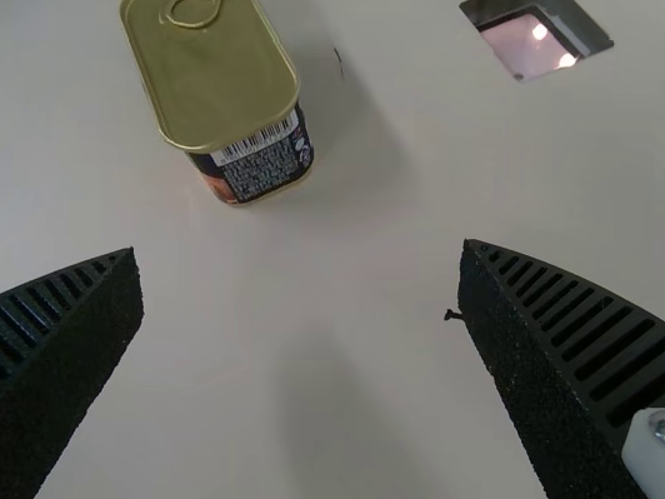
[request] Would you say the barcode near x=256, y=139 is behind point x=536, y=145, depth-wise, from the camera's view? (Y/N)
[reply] N.
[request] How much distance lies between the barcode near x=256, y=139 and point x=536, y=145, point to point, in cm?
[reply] Approx. 12.4 cm.
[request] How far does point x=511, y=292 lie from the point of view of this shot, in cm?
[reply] Approx. 9.8 cm.
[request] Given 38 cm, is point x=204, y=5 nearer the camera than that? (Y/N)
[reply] Y.
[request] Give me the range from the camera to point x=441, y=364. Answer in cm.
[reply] Approx. 18.6 cm.
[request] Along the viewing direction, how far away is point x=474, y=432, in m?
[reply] Approx. 0.175 m.
